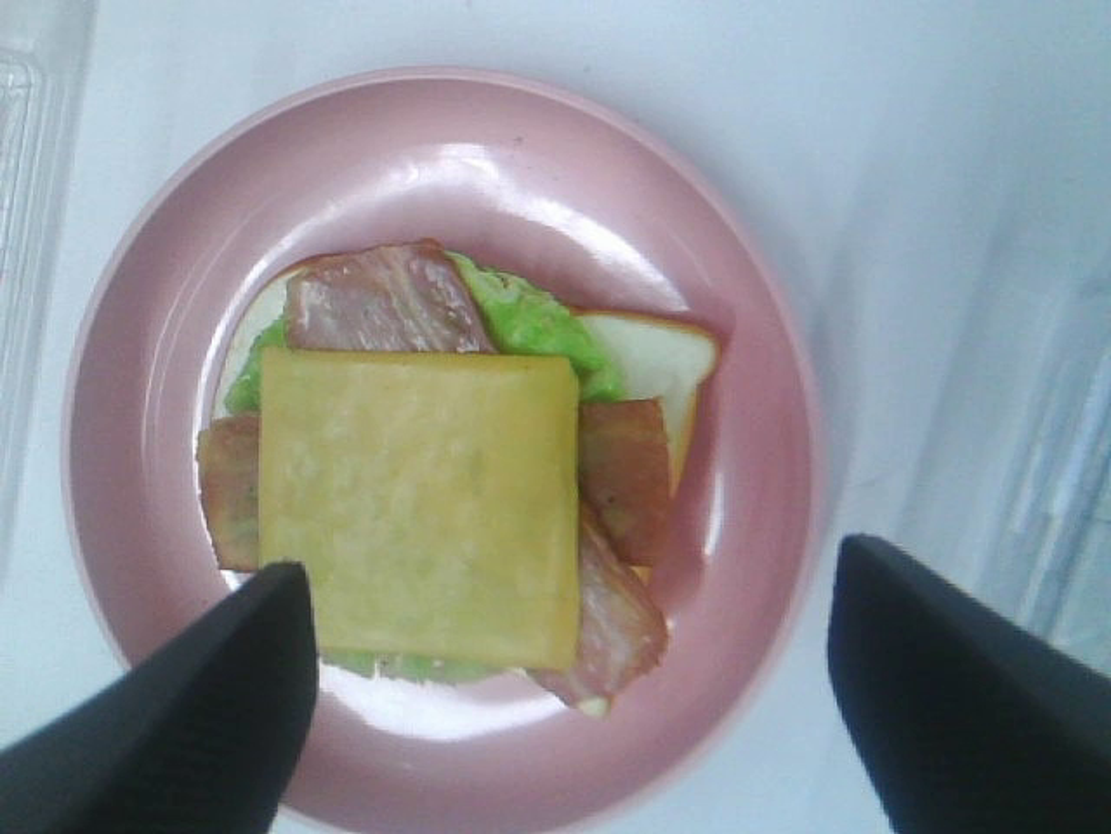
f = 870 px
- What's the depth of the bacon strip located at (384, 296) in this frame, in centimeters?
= 22.2
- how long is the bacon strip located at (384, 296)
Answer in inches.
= 1.9
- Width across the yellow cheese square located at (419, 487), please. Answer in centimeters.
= 8.5
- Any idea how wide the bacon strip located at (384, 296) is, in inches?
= 1.0
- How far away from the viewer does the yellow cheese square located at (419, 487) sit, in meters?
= 0.218
